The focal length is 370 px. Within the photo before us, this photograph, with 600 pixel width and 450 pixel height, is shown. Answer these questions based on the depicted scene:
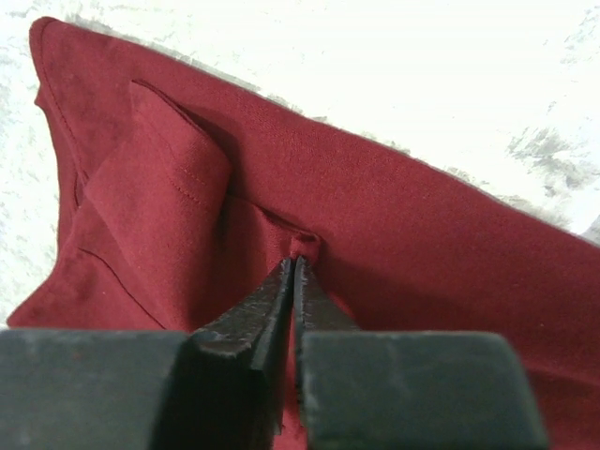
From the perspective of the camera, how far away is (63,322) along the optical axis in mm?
264

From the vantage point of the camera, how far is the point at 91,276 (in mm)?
247

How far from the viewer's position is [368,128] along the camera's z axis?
13.5cm

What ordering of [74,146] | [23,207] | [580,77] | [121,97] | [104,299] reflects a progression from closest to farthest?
[580,77]
[121,97]
[74,146]
[104,299]
[23,207]

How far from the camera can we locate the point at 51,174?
0.898 feet

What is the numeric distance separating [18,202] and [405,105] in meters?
0.34

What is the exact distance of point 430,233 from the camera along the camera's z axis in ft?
0.41

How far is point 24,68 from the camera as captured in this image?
259 mm

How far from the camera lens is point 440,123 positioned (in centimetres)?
12.2

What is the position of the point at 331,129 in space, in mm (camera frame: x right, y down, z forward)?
(9, -35, 138)

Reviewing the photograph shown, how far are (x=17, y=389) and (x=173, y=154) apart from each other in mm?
136

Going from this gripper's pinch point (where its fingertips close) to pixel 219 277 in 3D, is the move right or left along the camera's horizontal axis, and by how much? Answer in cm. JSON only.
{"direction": "left", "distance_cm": 3.4}

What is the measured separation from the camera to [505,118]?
112mm

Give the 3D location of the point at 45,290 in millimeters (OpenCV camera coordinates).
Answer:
(-188, 48, 262)

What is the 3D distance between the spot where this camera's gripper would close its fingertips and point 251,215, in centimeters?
3.1

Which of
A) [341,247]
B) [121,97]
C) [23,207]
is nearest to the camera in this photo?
[341,247]

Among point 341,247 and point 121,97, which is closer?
point 341,247

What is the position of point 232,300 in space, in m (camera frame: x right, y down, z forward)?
(-0.033, 0.034, 0.164)

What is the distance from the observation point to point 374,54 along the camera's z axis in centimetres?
12.8

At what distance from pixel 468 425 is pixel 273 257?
130mm

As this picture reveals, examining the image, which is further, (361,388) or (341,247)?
(341,247)

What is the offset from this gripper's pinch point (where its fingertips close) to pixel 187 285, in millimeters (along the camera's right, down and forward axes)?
(-44, 7, 3)

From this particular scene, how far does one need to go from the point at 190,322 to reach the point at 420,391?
0.438 ft

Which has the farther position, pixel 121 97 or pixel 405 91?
pixel 121 97

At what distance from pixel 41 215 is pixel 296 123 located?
26.3 centimetres

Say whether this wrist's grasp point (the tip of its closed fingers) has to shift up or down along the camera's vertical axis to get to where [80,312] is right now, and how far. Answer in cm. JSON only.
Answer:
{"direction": "down", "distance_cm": 4.5}

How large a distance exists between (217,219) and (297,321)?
0.08m
